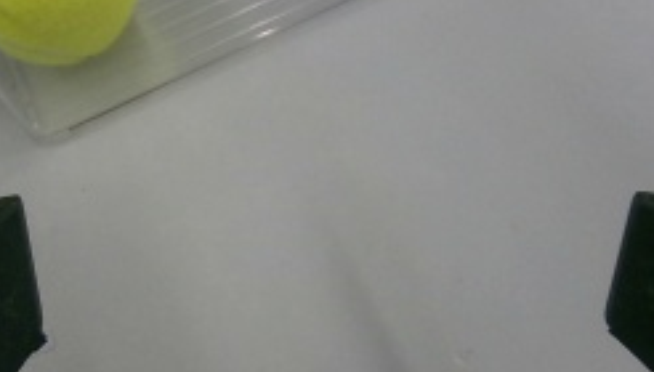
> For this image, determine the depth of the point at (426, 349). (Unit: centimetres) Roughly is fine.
That's 19 cm.
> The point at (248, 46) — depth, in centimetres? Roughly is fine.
25 cm from the camera.
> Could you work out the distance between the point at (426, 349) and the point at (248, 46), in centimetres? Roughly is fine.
Somewhere around 14 cm.
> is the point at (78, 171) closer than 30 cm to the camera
Yes
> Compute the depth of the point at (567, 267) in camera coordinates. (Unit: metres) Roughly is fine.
About 0.20 m from the camera.
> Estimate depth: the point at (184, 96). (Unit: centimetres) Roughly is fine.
The depth is 24 cm.
